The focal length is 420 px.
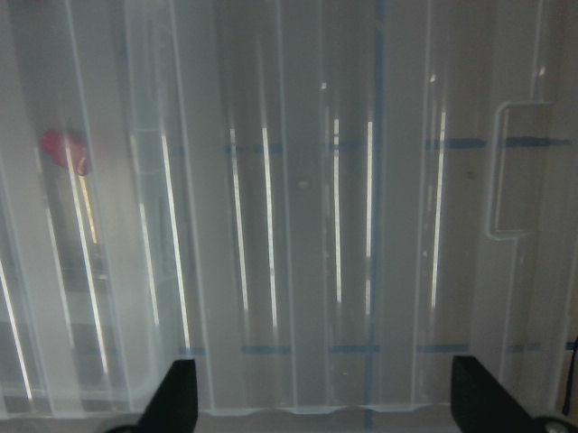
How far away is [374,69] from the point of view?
398 mm

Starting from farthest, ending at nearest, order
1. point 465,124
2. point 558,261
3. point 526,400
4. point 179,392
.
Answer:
1. point 526,400
2. point 558,261
3. point 465,124
4. point 179,392

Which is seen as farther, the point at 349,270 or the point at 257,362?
the point at 257,362

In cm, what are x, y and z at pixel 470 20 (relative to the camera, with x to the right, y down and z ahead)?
(16.1, -17.8, 38.2)

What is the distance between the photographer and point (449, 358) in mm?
482

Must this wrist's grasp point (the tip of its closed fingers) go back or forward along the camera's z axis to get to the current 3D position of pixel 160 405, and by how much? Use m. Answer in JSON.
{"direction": "back", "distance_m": 0.045}

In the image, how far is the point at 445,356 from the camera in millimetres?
482

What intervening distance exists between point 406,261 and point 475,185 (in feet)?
0.346

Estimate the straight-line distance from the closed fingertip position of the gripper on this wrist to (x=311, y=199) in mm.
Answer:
287

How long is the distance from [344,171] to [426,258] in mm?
131

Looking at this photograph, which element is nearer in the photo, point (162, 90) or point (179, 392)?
point (179, 392)

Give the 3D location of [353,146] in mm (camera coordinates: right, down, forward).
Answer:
(59, -68, 419)

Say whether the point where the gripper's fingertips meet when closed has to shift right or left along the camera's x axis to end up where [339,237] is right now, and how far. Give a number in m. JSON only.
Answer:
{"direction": "right", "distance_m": 0.037}

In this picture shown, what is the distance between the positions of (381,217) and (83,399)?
42.4 centimetres

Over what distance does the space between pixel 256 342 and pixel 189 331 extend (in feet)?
0.261

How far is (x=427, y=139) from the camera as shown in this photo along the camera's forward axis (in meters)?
0.414

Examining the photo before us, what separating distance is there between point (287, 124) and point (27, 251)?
316mm

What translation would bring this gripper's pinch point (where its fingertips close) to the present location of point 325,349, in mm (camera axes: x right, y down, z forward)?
(25, 98, 326)

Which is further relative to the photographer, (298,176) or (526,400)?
(526,400)

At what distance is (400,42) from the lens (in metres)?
0.390

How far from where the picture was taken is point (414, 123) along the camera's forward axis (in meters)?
0.411

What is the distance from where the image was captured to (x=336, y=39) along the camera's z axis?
392mm

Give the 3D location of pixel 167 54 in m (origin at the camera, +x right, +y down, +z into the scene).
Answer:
(-0.122, -0.153, 0.400)

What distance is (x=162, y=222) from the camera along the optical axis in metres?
0.448

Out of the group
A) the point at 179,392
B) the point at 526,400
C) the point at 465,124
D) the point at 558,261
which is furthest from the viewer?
the point at 526,400

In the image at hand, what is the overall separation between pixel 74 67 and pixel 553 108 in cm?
46.5

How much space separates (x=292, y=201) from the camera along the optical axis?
0.438 m
